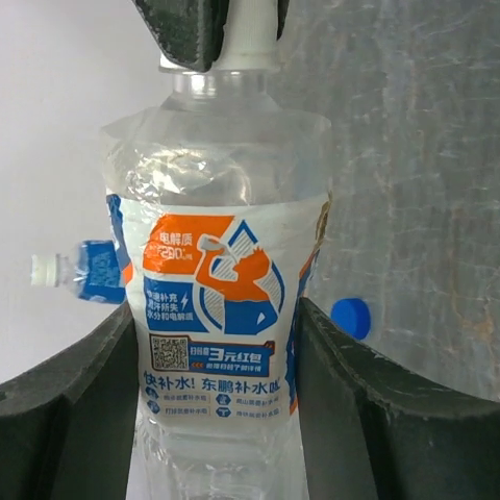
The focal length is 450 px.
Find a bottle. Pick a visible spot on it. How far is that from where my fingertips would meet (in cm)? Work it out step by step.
Where the fingertips would meet: at (220, 307), depth ≈ 14.9 cm
Bottle: at (217, 169), depth ≈ 10.8 cm
Forward = object depth - fingertip depth = 10.8 - 14.9 = -4.1 cm
Right of the fingertips ≈ 0.0 cm
Down from the fingertips ≈ -3.8 cm
Distance = √(forward² + right² + down²) = √((-4.1)² + 0.0² + (-3.8)²) = 5.6 cm
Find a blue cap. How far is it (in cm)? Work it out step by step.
Position in the image: (352, 317)
Edge pixels: (335, 303), (370, 327)
Span in pixels = √((370 - 335)² + (327 - 303)²) = 42 px
True span ≈ 2.9 cm
Distance = focal length · true span / span in pixels = 450 · 2.9 / 42 = 31.1 cm
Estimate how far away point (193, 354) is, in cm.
12.1
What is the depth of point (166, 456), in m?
0.14
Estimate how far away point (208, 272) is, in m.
0.11
